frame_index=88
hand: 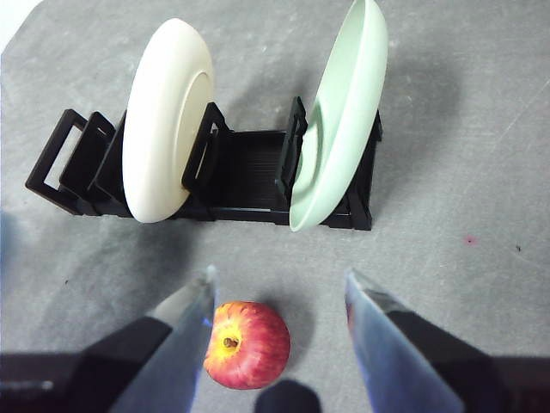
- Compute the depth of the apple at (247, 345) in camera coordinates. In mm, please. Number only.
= 303
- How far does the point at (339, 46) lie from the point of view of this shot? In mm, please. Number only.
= 365
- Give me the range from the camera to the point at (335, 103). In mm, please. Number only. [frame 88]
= 399
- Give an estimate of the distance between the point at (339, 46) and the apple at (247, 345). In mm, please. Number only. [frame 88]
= 278
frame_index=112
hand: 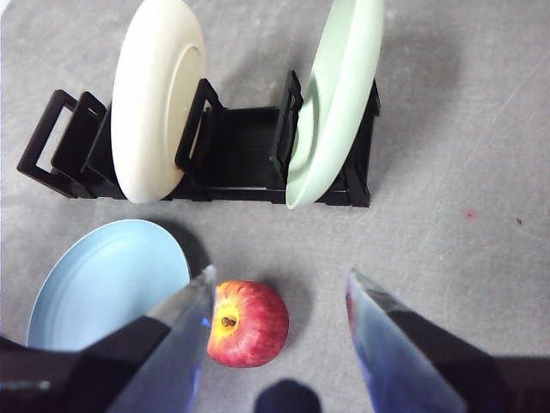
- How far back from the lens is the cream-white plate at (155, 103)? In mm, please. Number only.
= 300
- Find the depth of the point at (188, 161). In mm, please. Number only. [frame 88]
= 390
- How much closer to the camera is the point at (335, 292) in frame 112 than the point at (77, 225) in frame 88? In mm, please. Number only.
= 165
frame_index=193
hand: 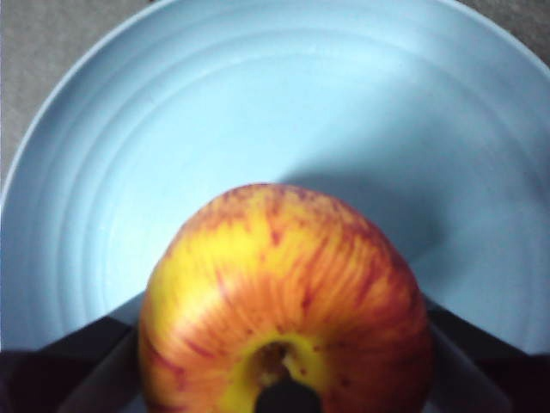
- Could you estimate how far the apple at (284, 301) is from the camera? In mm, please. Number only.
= 80
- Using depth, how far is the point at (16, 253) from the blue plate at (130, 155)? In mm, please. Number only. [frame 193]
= 51
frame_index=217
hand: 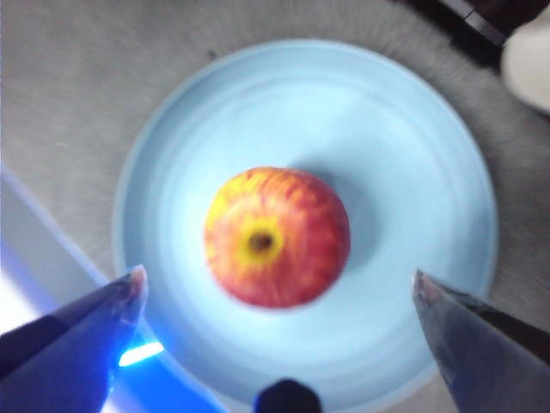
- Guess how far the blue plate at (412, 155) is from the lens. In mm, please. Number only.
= 211
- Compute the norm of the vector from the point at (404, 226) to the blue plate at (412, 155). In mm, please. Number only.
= 39
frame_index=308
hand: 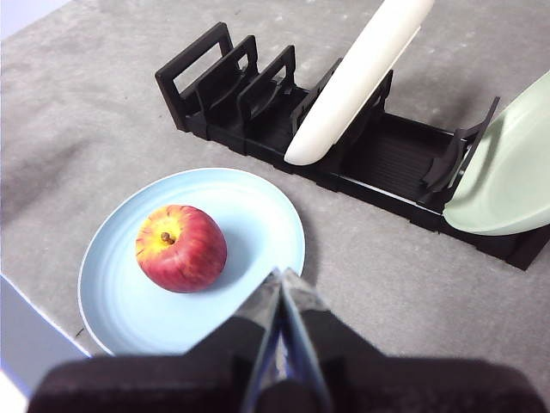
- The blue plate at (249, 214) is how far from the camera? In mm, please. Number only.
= 383
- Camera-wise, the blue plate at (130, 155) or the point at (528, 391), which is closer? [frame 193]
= point at (528, 391)
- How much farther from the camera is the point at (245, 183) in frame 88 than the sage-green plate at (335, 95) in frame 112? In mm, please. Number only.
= 217
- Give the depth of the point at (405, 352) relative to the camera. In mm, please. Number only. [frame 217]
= 208
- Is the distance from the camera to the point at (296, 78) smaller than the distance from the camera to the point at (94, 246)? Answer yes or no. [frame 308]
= no
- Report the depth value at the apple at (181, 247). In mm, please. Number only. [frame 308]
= 294
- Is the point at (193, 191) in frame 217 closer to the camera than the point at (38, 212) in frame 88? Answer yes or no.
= yes
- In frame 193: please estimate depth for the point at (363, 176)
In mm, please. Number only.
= 133
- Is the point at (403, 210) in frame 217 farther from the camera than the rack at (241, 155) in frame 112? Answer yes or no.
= no
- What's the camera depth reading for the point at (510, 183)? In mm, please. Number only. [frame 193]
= 126
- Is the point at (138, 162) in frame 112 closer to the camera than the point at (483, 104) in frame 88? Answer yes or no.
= yes
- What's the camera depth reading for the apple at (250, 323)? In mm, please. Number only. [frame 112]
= 301
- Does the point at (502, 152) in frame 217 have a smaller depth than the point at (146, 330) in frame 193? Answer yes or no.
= no
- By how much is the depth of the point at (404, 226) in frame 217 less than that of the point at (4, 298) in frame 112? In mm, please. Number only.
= 271
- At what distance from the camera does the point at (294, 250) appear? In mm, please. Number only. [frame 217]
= 158
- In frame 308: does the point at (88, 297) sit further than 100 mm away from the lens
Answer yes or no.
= yes
